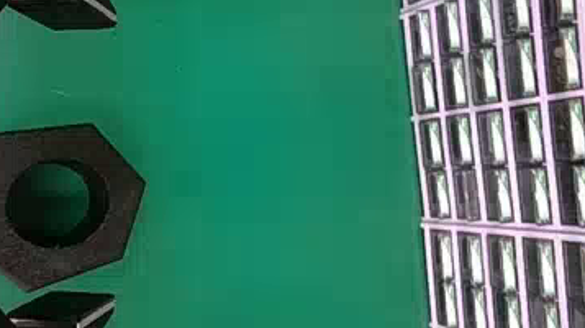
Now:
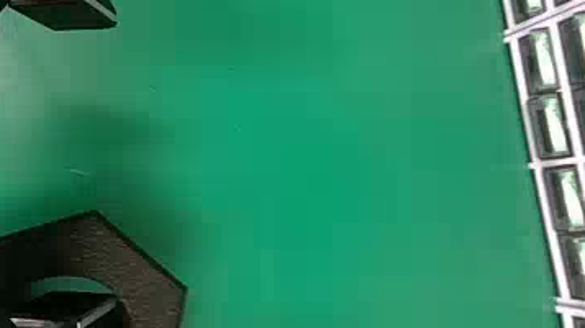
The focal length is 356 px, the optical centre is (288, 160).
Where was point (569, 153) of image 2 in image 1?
[436, 109]
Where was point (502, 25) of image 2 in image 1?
[399, 4]
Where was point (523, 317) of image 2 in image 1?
[395, 230]
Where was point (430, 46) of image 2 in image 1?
[336, 17]
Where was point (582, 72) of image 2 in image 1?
[447, 47]
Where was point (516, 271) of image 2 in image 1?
[393, 197]
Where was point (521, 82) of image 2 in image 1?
[409, 53]
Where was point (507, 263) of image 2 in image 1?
[386, 190]
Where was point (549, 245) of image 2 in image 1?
[420, 179]
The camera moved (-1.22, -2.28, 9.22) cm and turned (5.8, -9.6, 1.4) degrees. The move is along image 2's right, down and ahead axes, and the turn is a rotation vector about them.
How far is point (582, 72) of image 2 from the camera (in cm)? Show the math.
Match in image 1: (447, 47)
Lens distortion: small
Corrected for the turn = (447, 47) rotated by (-5.8, 9.6, -1.4) degrees = (516, 72)
Parallax in x = 516 − 582 = -66 px
Pixels from centre = 516 − 288 = 228 px
Depth = (focal length × move right − pixels from centre × move ahead) ÷ parallax = (356 × (-1.22) − 228 × 9.22) ÷ (-66) = (-434.32 − 2102.16) ÷ (-66) = -2536.48 ÷ (-66) = 38.4 cm
